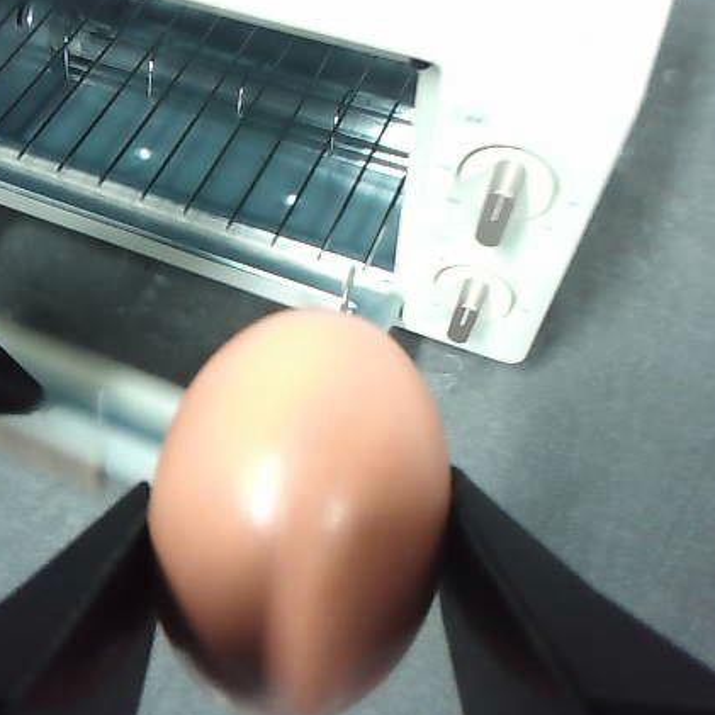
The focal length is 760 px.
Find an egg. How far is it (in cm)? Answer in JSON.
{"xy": [301, 495], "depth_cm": 8.9}
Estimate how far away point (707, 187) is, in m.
0.481
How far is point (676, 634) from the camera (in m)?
0.343
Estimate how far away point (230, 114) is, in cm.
49.4
